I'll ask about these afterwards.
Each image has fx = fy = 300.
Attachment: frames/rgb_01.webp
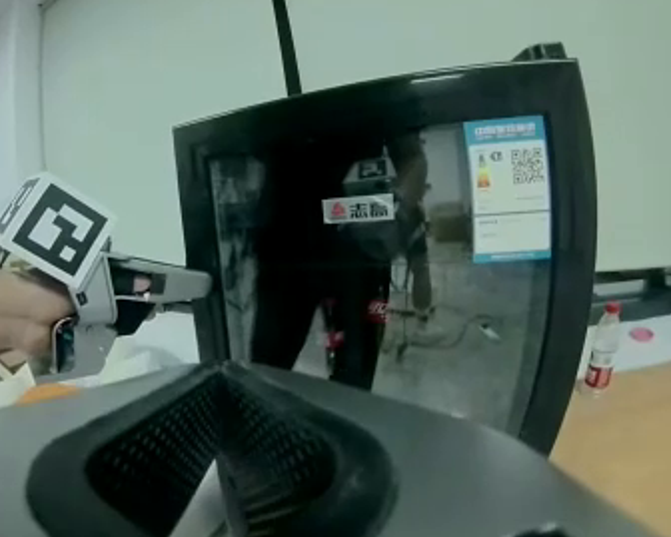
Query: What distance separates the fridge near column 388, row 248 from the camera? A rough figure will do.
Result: 256 mm.
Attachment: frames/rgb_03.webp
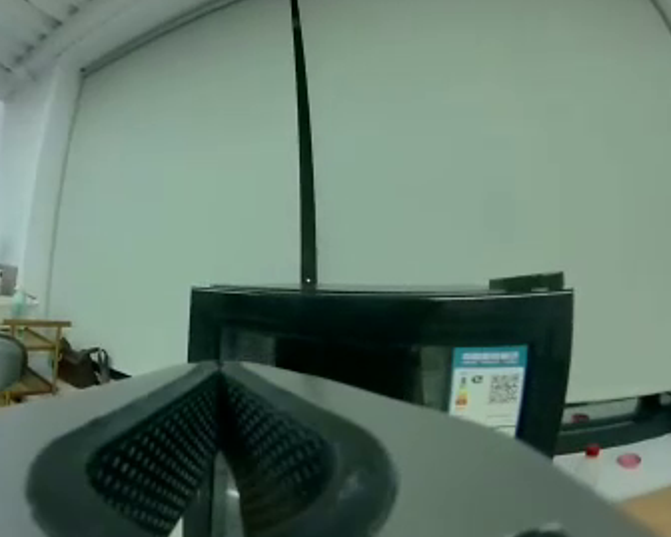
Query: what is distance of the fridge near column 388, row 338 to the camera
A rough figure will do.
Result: 275 mm.
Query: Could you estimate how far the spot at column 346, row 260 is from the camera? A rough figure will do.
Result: 1110 mm.
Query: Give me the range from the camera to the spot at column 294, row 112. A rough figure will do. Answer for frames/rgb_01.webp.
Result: 233 mm.
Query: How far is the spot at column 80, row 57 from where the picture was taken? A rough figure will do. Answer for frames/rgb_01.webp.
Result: 990 mm.
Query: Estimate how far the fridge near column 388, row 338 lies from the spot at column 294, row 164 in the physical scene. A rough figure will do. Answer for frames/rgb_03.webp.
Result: 979 mm.
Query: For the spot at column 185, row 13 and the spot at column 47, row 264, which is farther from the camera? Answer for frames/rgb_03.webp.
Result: The spot at column 47, row 264.
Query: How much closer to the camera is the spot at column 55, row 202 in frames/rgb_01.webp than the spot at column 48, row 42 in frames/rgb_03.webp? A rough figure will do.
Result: 959 mm.
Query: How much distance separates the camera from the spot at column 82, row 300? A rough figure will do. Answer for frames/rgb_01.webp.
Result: 160 mm.
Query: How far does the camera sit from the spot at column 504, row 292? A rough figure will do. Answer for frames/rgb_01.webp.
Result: 250 mm.
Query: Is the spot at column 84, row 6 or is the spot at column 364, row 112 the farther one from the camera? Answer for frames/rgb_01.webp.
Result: The spot at column 84, row 6.
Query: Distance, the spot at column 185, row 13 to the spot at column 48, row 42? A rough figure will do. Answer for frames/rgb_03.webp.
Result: 1191 mm.
